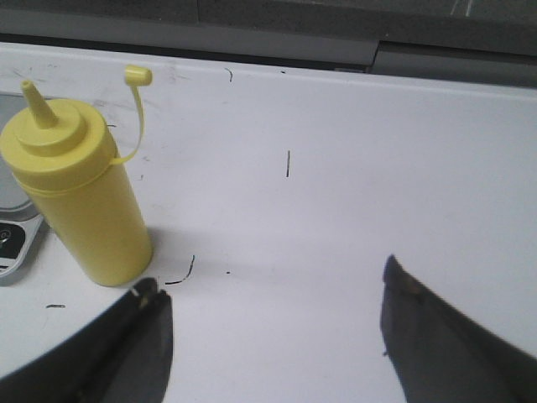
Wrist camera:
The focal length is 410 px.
[request] distance left right from fingers to the scale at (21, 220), in centimeters? Digits only. Positive means left.
[reply] 21.8
[request] Would lining up on the bottle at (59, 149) mean heading right?
[reply] No
[request] How far is the scale beyond where the jaws currently end, along the gripper axis, in centimeters? Digits only.
[reply] 23.9
[request] Determine the axial distance between the fingertips and the bottle. Report lengths in centimeters. Digits only.
[reply] 12.8
